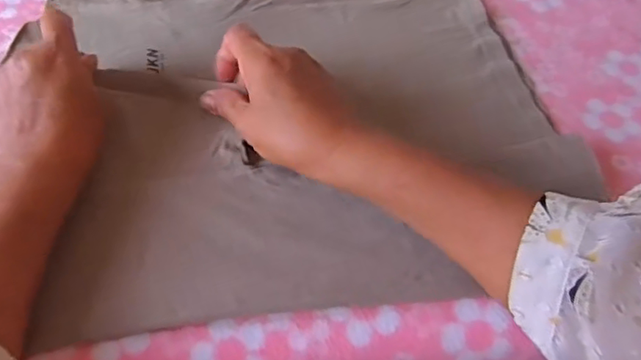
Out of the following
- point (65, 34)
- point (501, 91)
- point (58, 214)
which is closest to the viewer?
point (58, 214)

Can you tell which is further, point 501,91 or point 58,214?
point 501,91

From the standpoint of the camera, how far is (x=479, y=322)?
1.104 feet

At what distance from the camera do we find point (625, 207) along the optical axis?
30.4 cm

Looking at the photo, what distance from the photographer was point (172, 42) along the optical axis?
0.456 meters

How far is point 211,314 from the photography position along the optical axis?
1.047 feet

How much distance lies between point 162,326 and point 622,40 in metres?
0.457

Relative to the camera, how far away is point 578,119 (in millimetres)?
444

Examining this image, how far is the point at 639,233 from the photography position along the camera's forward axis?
0.288 metres

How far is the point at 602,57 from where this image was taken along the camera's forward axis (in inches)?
19.26

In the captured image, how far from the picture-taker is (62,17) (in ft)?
1.210

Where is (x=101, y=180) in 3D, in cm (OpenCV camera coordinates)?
(-14.8, 0.0, 35.9)

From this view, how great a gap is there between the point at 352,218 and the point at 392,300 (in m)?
0.060

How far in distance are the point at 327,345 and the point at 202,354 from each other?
2.82 inches

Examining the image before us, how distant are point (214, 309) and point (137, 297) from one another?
0.153ft

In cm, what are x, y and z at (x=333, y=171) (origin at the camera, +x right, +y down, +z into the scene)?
(0.7, -0.5, 33.8)

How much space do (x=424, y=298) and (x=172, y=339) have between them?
0.150 meters

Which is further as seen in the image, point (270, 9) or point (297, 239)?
point (270, 9)

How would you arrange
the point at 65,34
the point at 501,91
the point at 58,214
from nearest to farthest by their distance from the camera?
the point at 58,214 → the point at 65,34 → the point at 501,91

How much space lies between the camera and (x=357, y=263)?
0.343m

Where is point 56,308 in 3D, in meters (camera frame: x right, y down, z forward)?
(-0.154, 0.075, 0.309)

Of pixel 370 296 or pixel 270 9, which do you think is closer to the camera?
pixel 370 296

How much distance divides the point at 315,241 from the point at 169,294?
3.74 inches
